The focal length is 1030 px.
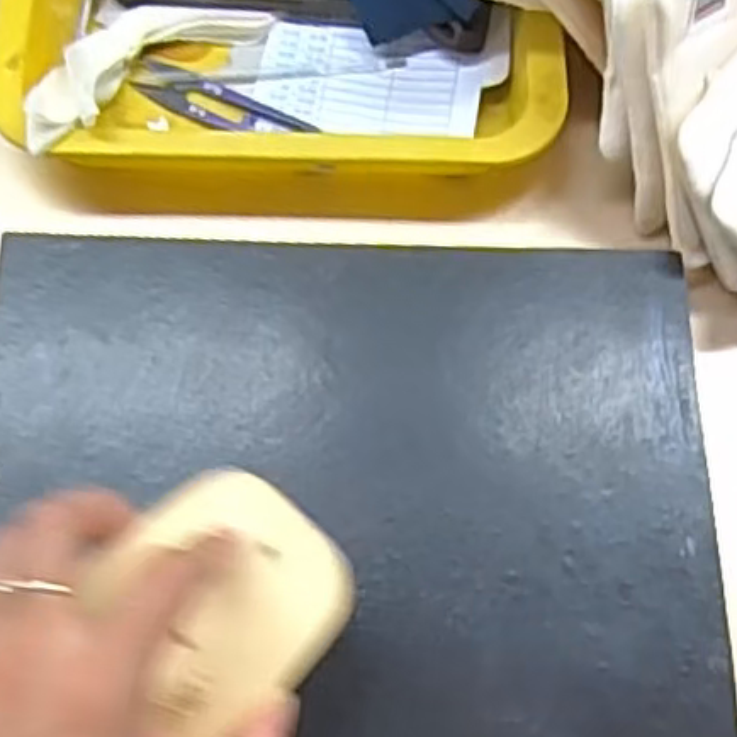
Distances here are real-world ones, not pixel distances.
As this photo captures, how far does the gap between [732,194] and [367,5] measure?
19.3cm

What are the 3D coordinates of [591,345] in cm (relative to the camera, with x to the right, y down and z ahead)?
(9.5, -1.0, 44.3)

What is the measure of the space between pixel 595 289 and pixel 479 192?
0.08 metres

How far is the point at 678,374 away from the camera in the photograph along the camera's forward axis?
17.20 inches

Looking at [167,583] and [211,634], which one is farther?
[211,634]

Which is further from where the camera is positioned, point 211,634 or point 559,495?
point 559,495

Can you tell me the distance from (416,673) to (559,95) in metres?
0.26

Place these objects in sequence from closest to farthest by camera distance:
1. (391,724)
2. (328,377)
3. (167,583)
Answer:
(167,583)
(391,724)
(328,377)

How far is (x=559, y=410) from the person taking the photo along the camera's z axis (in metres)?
0.43

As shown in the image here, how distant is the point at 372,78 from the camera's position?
1.665ft

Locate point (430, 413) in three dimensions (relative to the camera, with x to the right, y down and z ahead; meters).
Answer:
(0.026, 0.019, 0.434)

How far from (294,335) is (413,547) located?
103 millimetres

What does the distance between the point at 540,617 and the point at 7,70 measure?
0.33m

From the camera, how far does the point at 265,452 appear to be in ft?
1.39

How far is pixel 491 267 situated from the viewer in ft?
1.50

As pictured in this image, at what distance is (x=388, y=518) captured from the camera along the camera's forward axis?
41.6 cm

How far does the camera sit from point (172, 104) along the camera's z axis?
498 millimetres

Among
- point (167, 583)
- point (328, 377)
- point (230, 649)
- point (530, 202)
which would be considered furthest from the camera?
point (530, 202)

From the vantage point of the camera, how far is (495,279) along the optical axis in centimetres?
45.6

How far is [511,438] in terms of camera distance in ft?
1.41

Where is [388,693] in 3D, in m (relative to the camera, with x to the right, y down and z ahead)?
(0.008, 0.125, 0.395)

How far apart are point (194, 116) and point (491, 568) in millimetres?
255
